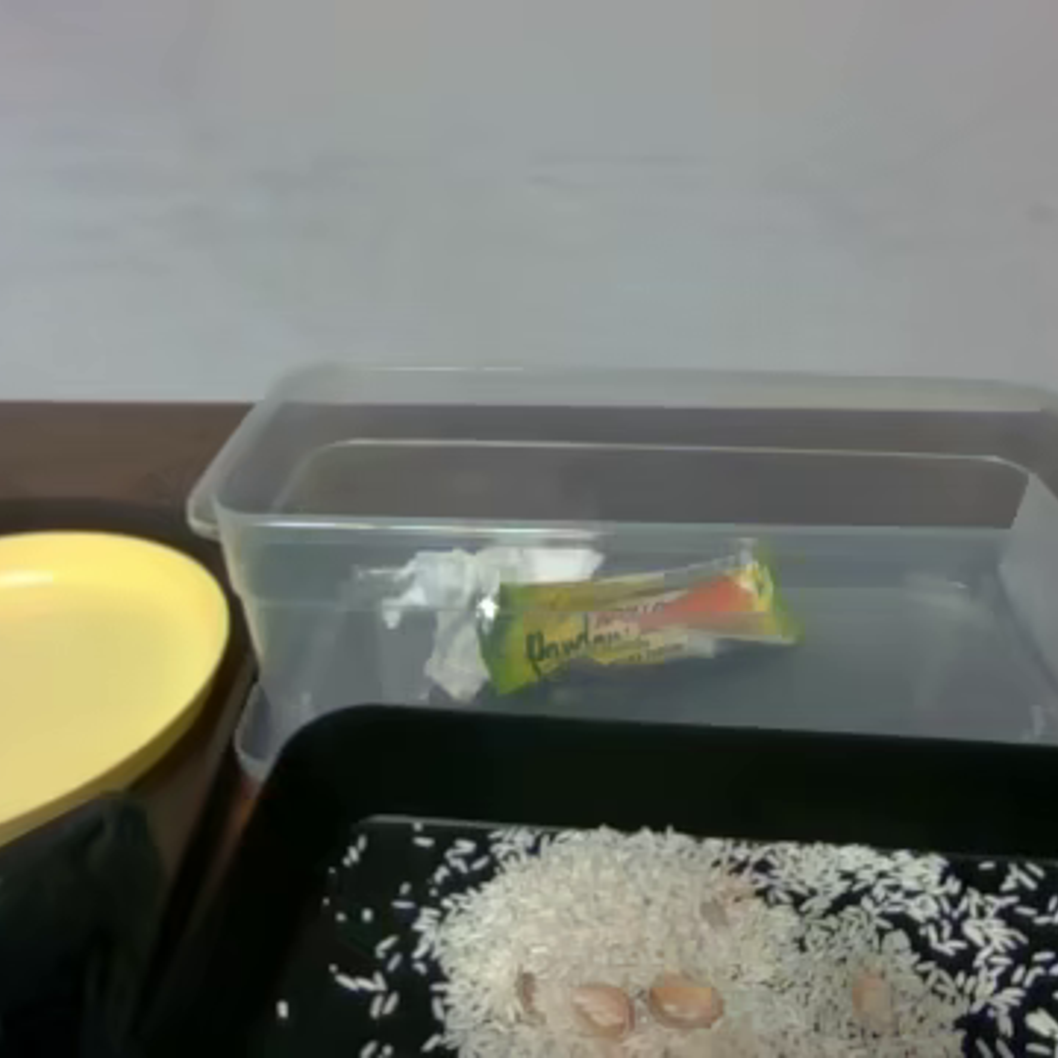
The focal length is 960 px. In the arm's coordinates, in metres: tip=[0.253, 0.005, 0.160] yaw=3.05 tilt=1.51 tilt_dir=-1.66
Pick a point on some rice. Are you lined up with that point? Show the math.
Rice: at (706, 912)
Going straight down, the gripper lands: below the image
Gap right in the image ≈ 0.029 m
Gap up in the image ≈ 0.130 m
Image right, in the arm's axes = (cos(yaw), sin(yaw)) = (cos(3.05), sin(3.05)) = (-0.996, 0.091)
Image up, in the arm's axes = (-sin(yaw), cos(yaw)) = (-0.091, -0.996)
Move = gap right × image right + gap up × image up = 0.029 × (-0.996, 0.091) + 0.130 × (-0.091, -0.996) = (-0.041, -0.127) m
New position = tip + move = (0.253, 0.005) + (-0.041, -0.127) = (0.212, -0.122) m
Distance to move = √((-0.041)² + (-0.127)²) = 0.133 m
Lined up (within 0.02 m)? 0.133 ≥ 0.02, so no
